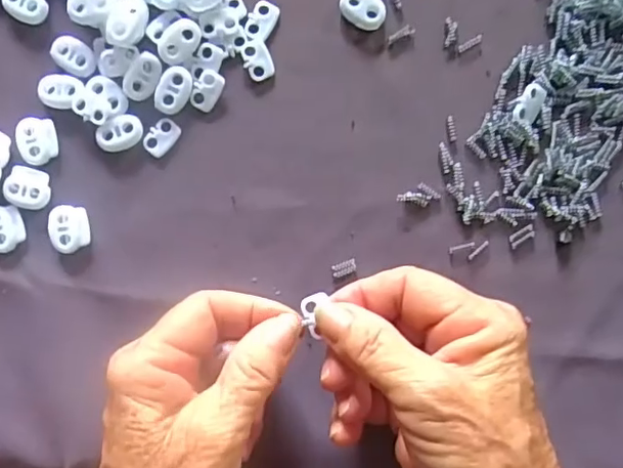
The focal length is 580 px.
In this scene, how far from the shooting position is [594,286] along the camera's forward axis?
28.4cm

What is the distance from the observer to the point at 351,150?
0.284m

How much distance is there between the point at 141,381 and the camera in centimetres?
21.0

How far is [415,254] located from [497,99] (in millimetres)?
82

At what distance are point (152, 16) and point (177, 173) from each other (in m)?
0.075

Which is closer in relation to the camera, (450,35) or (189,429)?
(189,429)

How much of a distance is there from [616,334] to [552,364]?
32 mm

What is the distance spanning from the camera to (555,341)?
0.284 metres

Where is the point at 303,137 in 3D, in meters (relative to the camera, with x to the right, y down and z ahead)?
(-0.004, -0.046, 0.284)

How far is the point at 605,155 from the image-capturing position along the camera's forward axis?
11.17 inches

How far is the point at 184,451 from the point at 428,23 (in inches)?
8.67

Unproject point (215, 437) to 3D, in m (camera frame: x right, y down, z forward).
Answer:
(-0.035, 0.073, 0.205)

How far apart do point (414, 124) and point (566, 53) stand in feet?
0.246

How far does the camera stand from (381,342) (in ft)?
0.721

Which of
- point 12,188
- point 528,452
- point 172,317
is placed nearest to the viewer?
point 528,452

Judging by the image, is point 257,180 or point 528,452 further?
point 257,180

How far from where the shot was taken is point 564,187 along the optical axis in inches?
11.11

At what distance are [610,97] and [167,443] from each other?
0.248m

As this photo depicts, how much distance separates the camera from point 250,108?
0.934 feet

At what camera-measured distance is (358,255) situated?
0.282 metres

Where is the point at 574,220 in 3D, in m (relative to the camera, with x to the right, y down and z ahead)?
(0.122, -0.006, 0.281)

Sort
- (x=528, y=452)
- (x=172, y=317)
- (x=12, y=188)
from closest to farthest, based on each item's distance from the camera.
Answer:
1. (x=528, y=452)
2. (x=172, y=317)
3. (x=12, y=188)

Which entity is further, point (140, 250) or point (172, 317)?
point (140, 250)
